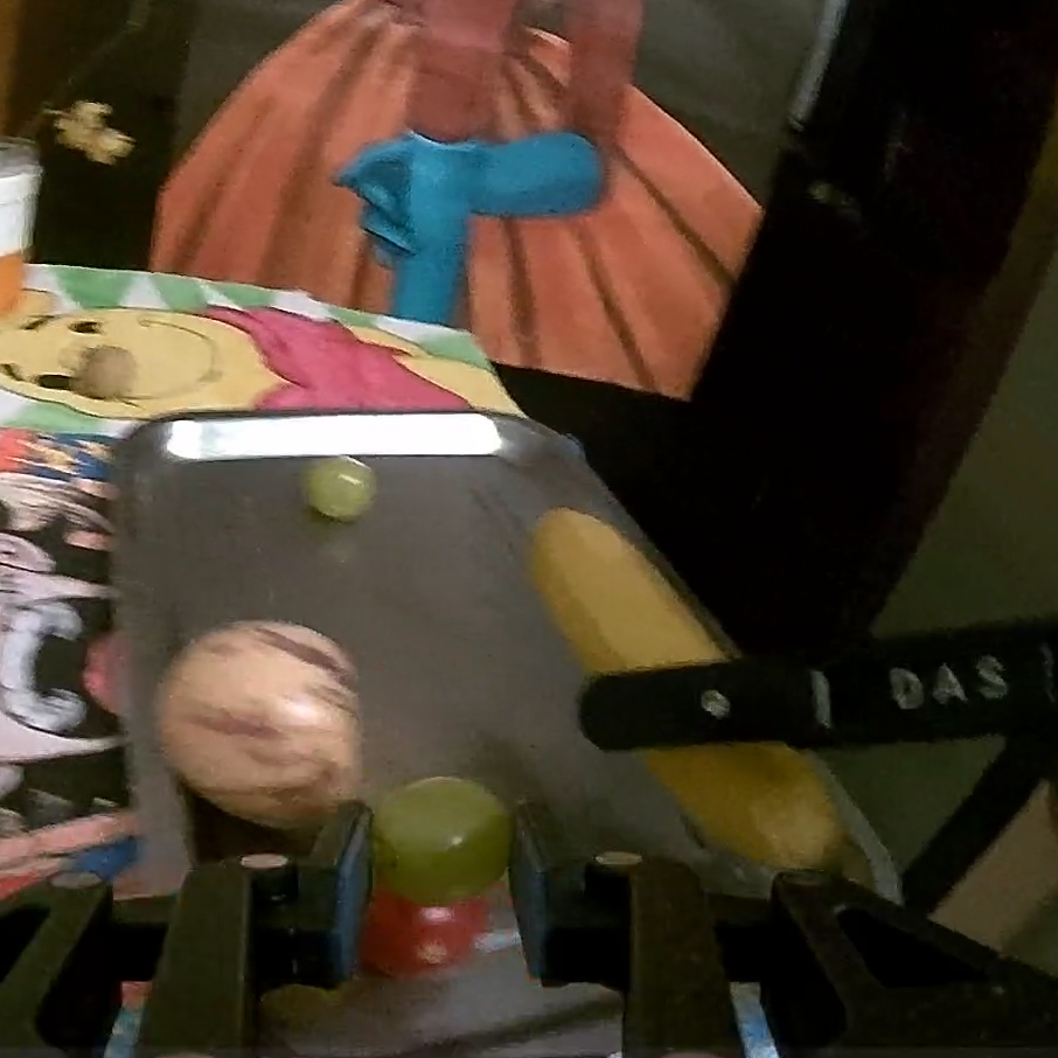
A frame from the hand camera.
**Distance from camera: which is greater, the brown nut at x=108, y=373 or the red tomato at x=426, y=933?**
The brown nut.

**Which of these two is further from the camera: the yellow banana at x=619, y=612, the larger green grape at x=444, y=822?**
The yellow banana.

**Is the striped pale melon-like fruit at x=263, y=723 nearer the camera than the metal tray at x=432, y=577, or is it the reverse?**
The striped pale melon-like fruit.

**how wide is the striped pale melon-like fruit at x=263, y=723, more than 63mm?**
No.

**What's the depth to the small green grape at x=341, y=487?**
335mm.

